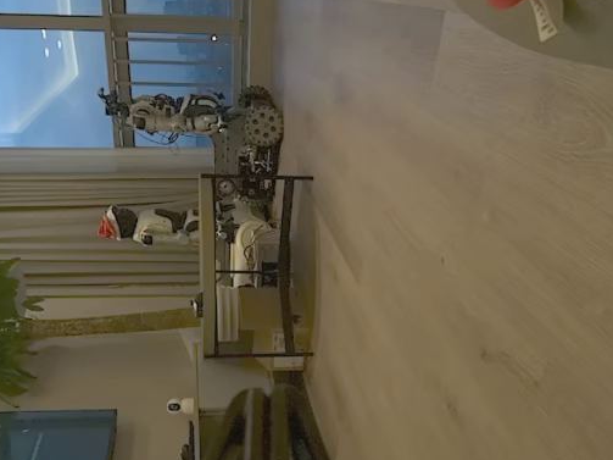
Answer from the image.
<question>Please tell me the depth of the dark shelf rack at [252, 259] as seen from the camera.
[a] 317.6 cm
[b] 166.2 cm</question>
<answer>a</answer>
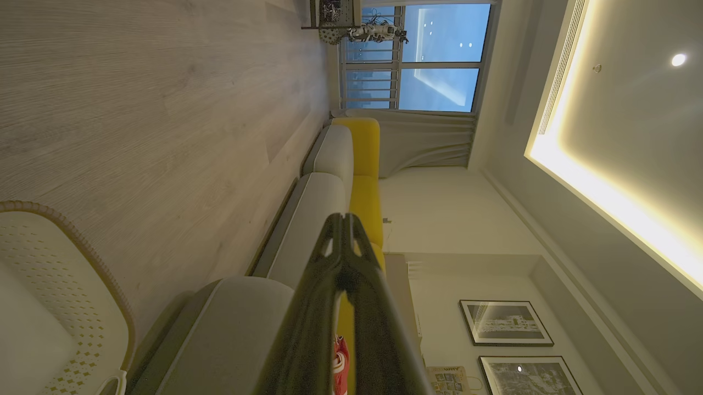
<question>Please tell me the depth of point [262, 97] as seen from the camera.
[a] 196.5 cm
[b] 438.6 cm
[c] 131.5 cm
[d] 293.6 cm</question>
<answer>c</answer>
